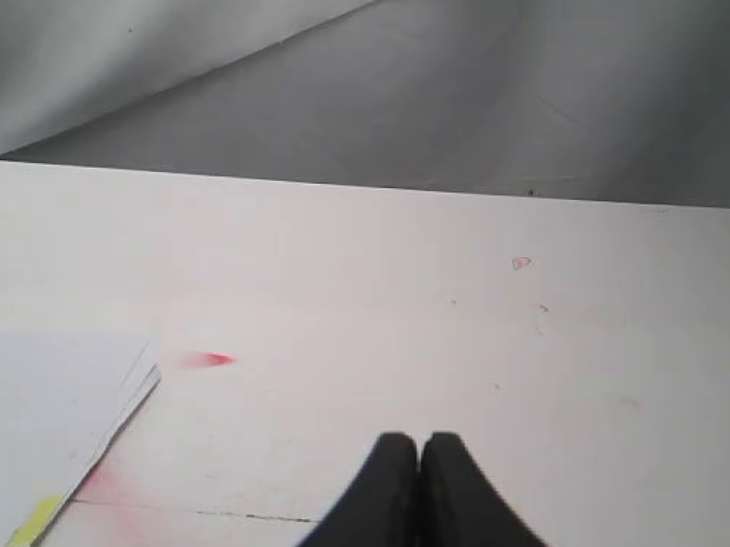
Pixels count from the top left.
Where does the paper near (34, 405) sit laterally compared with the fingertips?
20.0 centimeters to the left
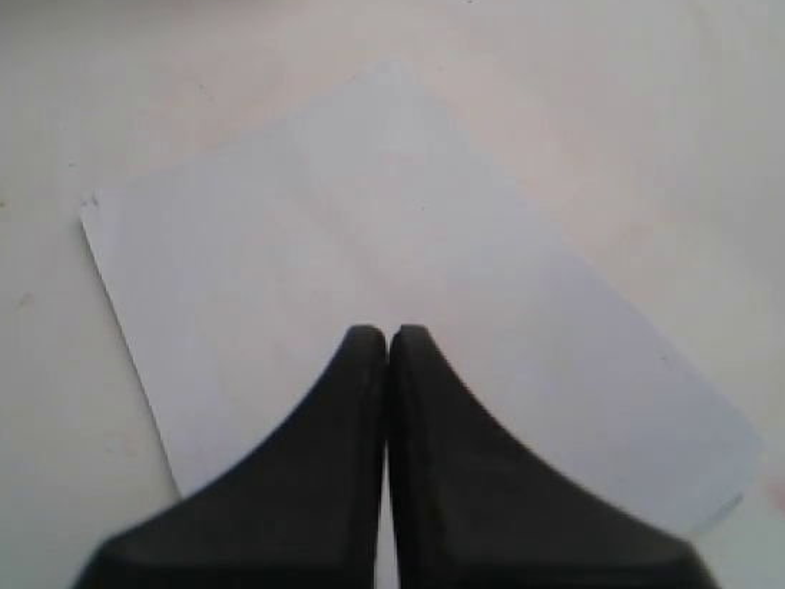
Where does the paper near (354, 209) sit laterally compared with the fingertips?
1.1 centimeters to the left
